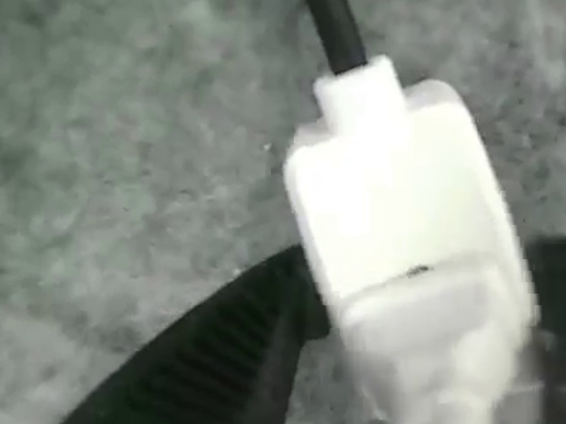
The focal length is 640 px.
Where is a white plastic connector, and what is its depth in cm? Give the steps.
Pixel: (396, 195)
Edge pixels: (328, 310), (515, 242)
Apparent span = √((515 - 328)² + (310 - 242)²) = 199 px
Physical span ≈ 3.0 cm
Depth = focal length × physical span / apparent span = 640 × 3.0 / 199 = 9.6 cm
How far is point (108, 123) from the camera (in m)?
0.097
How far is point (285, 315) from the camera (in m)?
0.102
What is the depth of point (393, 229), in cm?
9.5
